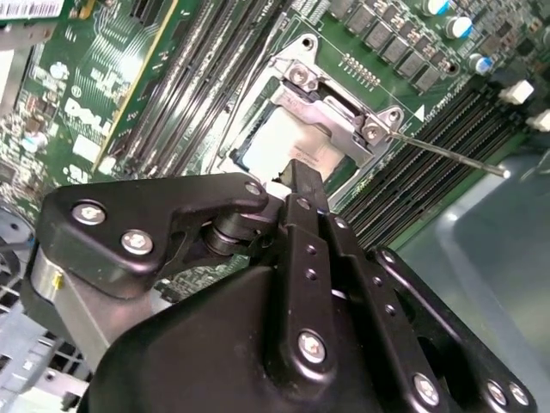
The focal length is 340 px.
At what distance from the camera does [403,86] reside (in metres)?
0.16

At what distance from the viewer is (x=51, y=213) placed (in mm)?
66

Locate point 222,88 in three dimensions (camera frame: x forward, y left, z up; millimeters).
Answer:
(168, 25, 57)

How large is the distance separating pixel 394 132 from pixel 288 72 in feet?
0.20

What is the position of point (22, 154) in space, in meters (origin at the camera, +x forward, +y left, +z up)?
(0.195, 0.145, 0.029)

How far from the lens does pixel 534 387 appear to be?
117 mm

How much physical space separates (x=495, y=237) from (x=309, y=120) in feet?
0.35

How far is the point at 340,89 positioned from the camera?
0.16m

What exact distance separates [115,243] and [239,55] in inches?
4.80

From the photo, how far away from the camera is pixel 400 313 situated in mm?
84

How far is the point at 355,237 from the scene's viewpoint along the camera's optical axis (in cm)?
11.9

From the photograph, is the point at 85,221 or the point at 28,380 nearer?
the point at 85,221

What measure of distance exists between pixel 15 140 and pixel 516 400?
0.25 meters

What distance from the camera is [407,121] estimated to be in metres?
0.17

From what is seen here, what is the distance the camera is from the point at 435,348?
96 mm

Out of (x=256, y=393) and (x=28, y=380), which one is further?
(x=28, y=380)

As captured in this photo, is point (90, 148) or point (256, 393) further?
point (90, 148)
